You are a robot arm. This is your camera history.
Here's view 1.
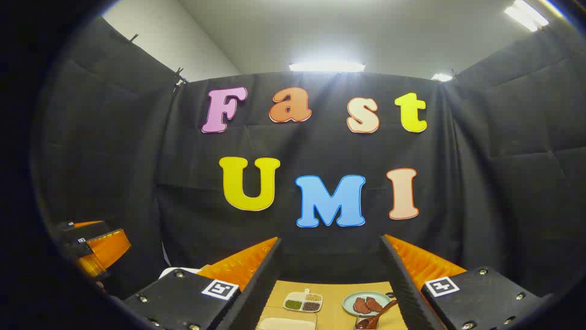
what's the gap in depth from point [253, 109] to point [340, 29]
About 30.3 inches

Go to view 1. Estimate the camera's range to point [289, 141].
About 39.0 inches

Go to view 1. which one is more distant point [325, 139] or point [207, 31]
Point [207, 31]

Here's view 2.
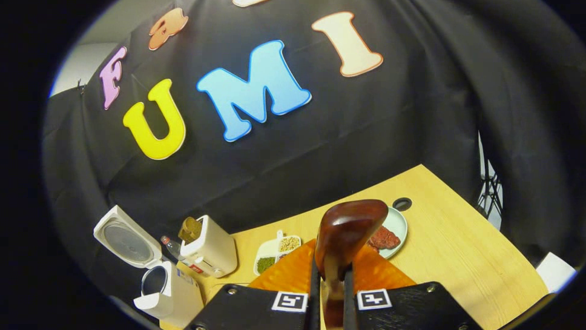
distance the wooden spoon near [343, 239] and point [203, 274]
About 27.5 inches

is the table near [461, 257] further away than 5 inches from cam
Yes

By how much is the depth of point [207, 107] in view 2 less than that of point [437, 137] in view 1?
9.7 inches

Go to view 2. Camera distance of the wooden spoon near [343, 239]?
About 3.0 inches

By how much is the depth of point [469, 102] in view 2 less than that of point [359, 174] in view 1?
19.8 inches

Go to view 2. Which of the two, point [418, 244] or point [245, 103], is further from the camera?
Point [245, 103]

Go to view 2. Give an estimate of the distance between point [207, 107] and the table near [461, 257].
About 34.9 inches

